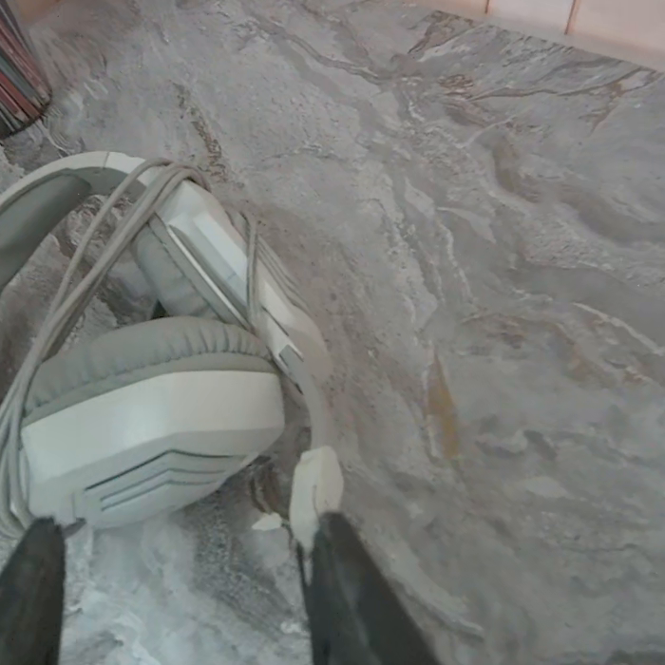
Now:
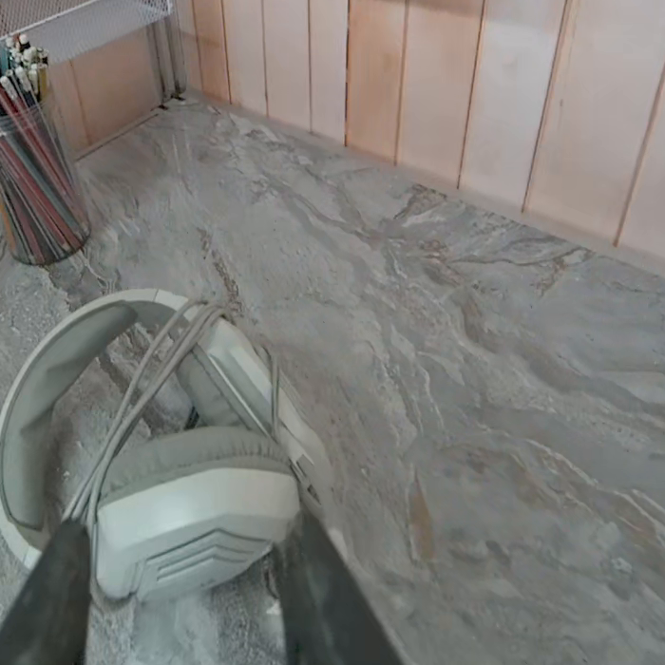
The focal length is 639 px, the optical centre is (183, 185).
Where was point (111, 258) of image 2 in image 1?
[74, 126]
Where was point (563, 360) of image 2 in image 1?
[621, 206]
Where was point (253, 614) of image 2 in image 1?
[235, 530]
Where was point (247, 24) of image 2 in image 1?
out of view
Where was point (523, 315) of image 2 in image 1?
[569, 156]
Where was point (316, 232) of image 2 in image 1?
[314, 77]
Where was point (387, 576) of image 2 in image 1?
[399, 478]
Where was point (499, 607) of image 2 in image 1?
[542, 511]
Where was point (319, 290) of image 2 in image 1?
[317, 144]
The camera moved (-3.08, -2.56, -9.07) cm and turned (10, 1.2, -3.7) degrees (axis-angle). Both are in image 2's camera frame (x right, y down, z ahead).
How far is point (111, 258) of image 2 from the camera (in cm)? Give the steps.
Same point in image 1: (74, 126)
Lens distortion: small
Without the rotation = (74, 126) rotated by (-10, -1.2, 3.7) degrees = (61, 230)
Shift in x = 61 − 111 = -50 px
Pixels from centre = 61 − 183 = -122 px
Depth = (focal length × move right − pixels from centre × move ahead) ÷ shift = (639 × (-3.08) − (-122) × (-9.07)) ÷ (-50) = (-1968.12 − 1106.54) ÷ (-50) = -3074.66 ÷ (-50) = 61.5 cm
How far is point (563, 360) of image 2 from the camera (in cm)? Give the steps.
Same point in image 1: (621, 206)
Lens distortion: small, but non-square pixels can throw off triangulation
Estimated depth ≈ 44.0 cm
